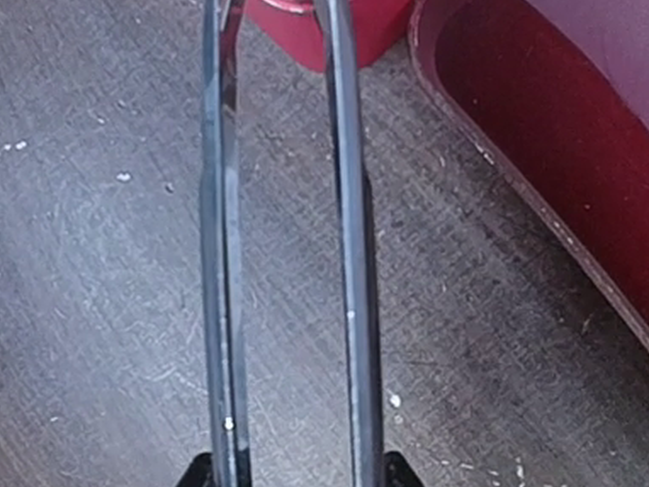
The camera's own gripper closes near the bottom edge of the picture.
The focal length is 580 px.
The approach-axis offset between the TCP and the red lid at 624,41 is 11 cm.
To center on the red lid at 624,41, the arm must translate right.
